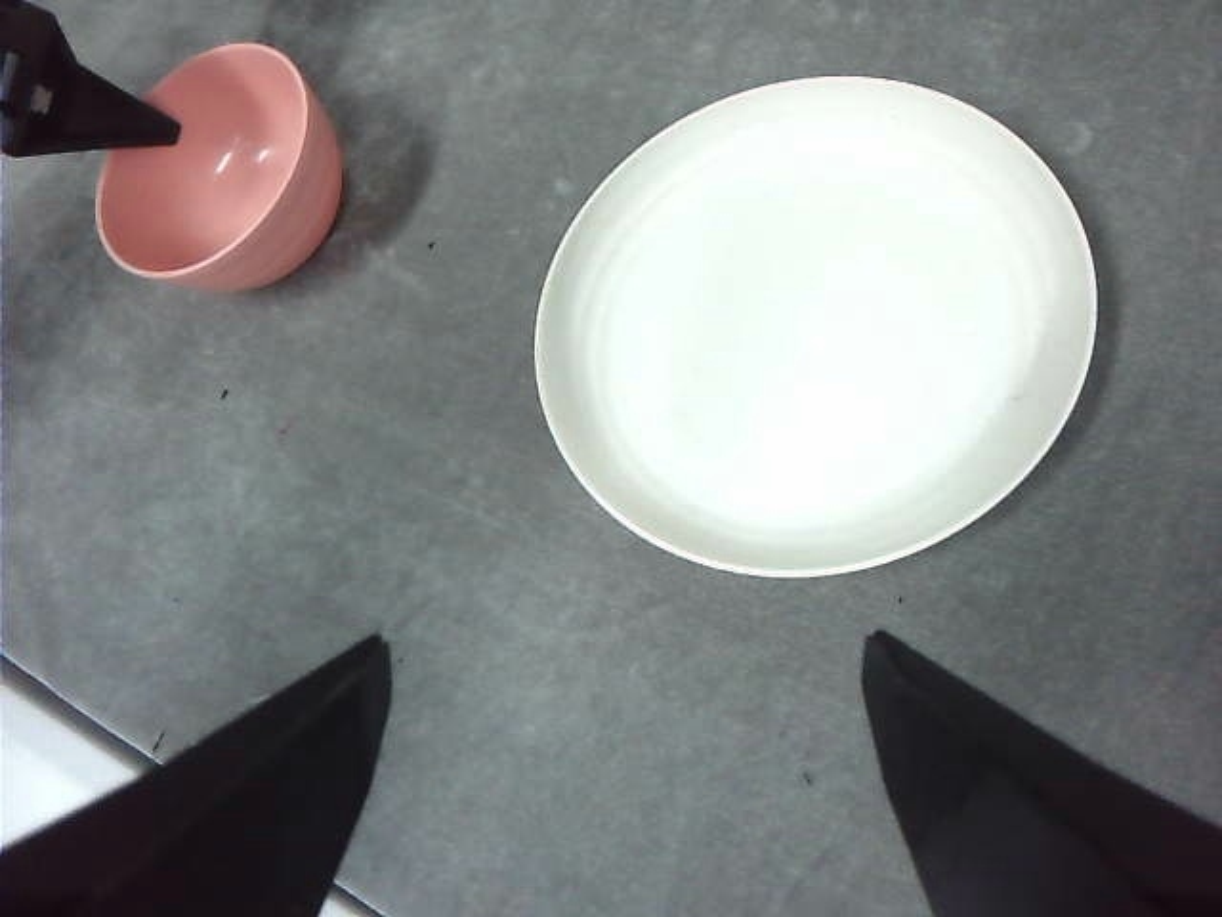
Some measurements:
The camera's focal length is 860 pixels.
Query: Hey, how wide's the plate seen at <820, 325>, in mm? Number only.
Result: 203
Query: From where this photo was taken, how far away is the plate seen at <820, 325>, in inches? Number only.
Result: 13.3
